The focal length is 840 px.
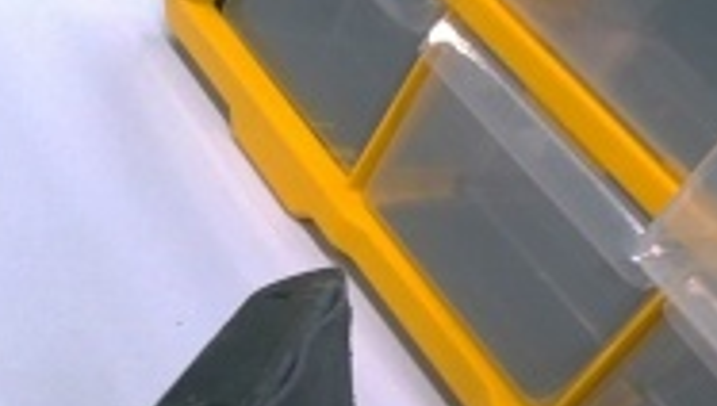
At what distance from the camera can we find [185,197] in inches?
12.77

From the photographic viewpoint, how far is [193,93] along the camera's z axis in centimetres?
38.0

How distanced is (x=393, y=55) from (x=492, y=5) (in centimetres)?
5.0

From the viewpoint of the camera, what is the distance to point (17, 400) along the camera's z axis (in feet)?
0.762

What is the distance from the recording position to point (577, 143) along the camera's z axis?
25.2cm

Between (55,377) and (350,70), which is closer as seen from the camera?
(55,377)

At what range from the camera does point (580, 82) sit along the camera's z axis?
0.833 ft

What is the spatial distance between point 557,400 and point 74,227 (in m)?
0.165

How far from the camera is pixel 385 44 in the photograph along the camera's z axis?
31.4cm

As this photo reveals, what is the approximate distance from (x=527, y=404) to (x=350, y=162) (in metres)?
0.118

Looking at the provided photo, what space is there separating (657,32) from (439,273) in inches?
4.54

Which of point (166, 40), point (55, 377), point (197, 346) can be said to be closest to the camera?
point (55, 377)

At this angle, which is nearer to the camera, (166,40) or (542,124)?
(542,124)

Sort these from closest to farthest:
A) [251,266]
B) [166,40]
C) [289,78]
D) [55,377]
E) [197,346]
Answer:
[55,377], [197,346], [251,266], [289,78], [166,40]

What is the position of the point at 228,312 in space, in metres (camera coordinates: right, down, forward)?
(-0.041, 0.037, 0.288)

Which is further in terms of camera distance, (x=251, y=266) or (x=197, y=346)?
(x=251, y=266)

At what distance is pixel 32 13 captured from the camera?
372mm

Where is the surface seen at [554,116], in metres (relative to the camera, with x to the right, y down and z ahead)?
(0.062, -0.027, 0.258)

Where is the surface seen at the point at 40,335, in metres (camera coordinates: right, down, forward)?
(-0.087, 0.038, 0.251)

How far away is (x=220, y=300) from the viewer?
0.291 metres

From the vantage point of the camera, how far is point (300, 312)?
9.1cm

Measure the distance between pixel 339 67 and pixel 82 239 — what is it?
0.373 ft
